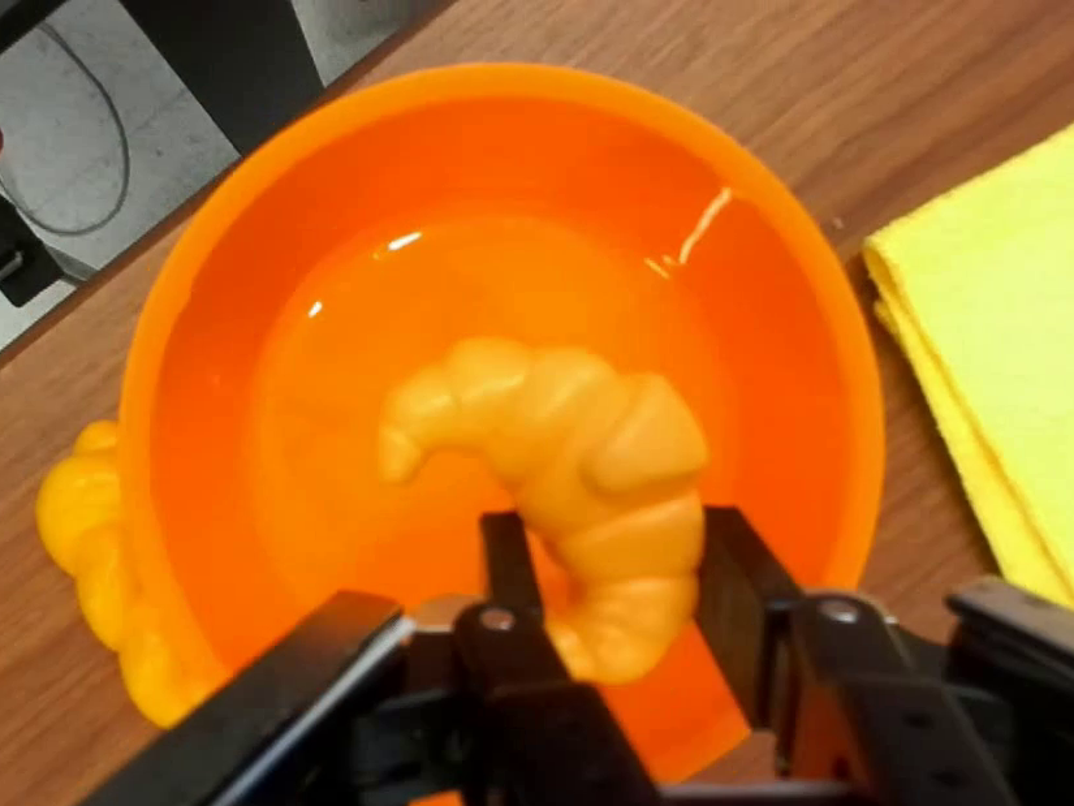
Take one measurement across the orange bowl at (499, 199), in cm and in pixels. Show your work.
Real size ~ 15.4 cm
Opposite edges: (123, 397), (853, 299)
Size in pixels = sqrt((853 - 123)**2 + (397 - 299)**2) = 737 px
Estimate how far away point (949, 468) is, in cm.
24.1
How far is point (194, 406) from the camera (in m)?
0.212
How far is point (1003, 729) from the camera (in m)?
0.116
